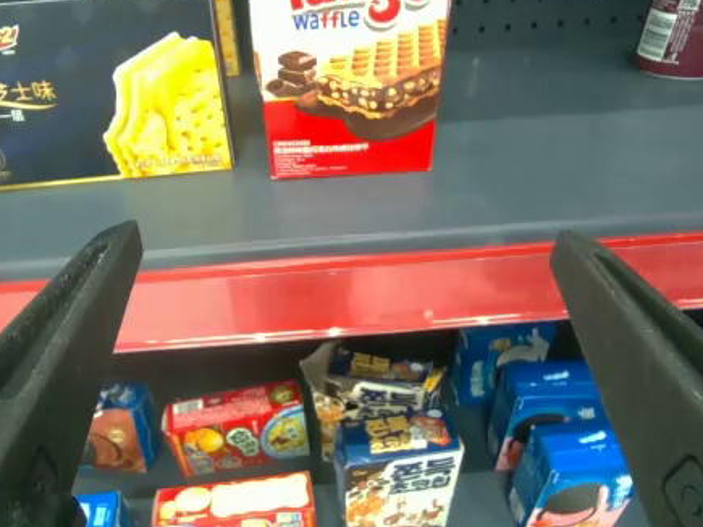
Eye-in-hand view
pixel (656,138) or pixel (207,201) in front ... pixel (207,201)
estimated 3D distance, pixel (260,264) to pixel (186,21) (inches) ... 5
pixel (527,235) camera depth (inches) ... 11
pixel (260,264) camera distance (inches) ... 10
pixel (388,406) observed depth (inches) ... 20
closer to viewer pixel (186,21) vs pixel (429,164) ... pixel (186,21)
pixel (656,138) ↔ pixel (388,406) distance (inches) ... 12
